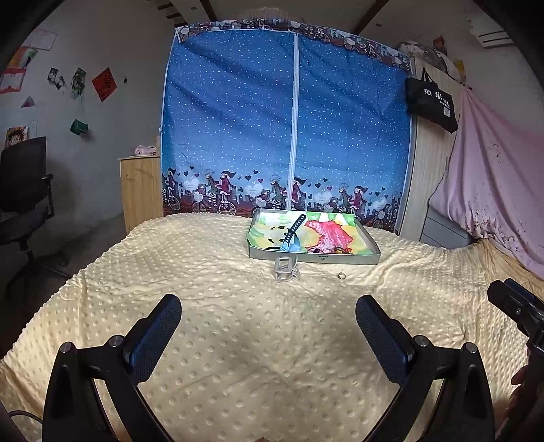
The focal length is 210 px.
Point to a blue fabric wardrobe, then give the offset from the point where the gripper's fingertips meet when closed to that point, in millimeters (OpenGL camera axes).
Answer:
[289, 136], offset (111, 573, -896)

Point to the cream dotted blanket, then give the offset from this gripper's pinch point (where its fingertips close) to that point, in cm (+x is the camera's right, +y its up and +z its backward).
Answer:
[238,340], offset (-4.4, -11.7, -14.8)

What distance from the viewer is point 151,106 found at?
212.7 cm

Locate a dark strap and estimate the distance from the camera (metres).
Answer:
[292, 231], 0.490 metres

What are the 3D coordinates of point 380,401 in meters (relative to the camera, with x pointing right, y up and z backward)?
(0.146, -0.215, -0.181)

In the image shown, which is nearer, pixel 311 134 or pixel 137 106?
pixel 311 134

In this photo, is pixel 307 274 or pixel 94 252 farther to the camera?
pixel 94 252

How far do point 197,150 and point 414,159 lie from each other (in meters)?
1.398

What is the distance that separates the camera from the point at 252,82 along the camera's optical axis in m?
0.923

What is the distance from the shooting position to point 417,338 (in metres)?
0.063

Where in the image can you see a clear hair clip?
[286,269]

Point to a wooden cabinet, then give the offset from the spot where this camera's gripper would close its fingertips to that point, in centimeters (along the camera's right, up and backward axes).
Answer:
(141, 190), offset (-94.9, 38.0, -119.9)

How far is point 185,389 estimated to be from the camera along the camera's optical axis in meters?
0.189

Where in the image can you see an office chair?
(24, 190)

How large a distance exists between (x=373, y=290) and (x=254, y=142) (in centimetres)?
93.8

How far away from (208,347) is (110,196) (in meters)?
2.515

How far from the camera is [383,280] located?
45.0 centimetres

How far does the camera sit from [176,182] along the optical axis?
113.6cm

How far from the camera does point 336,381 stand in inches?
8.77

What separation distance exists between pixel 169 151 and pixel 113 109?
162.2 centimetres

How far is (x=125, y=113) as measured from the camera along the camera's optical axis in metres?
1.776

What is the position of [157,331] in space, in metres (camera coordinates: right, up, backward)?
(-0.050, -0.042, -0.078)

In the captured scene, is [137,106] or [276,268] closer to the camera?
[276,268]
